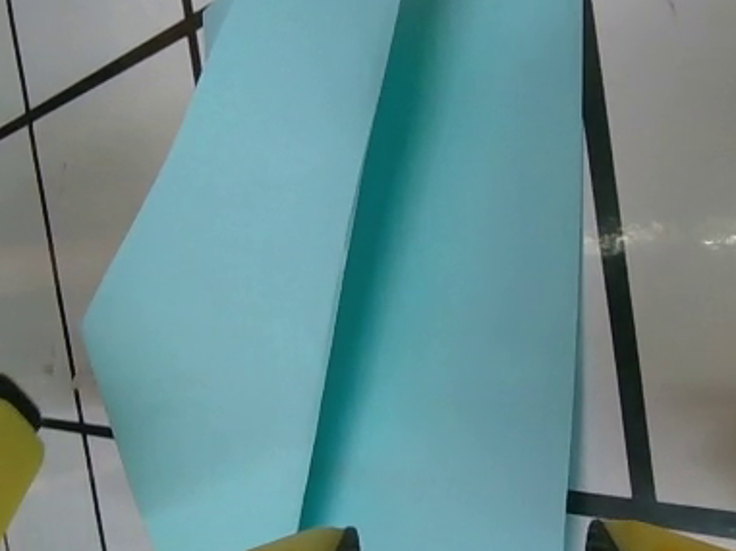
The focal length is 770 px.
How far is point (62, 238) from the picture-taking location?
0.25 meters

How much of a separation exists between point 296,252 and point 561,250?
0.150 ft

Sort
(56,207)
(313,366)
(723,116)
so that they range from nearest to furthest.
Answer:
(723,116) → (313,366) → (56,207)

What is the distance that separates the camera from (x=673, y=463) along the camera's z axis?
0.10 metres

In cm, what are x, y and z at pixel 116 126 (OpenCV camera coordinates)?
(-6.6, -3.9, 21.1)

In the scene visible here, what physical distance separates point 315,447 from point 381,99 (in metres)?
0.07

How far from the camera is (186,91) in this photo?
0.602ft

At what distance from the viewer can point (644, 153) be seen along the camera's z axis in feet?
0.33

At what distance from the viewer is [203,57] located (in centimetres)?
17.7

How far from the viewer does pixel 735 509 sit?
9.8 centimetres

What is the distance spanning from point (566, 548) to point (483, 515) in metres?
0.02

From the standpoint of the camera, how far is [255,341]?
0.14m

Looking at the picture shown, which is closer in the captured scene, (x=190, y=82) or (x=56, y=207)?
(x=190, y=82)

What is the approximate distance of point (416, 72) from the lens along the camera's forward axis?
129mm

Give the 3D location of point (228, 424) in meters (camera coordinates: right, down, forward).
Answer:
(-0.026, 0.029, 0.151)

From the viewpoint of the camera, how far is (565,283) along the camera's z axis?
113 mm

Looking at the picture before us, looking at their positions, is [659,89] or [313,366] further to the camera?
[313,366]

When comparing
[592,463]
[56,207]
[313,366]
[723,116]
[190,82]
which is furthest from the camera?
[56,207]

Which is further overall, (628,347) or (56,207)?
(56,207)

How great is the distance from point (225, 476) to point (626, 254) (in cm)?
9.4

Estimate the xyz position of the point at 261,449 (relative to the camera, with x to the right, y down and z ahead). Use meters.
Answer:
(-0.020, 0.034, 0.151)

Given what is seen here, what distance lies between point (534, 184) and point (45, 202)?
18.7 centimetres
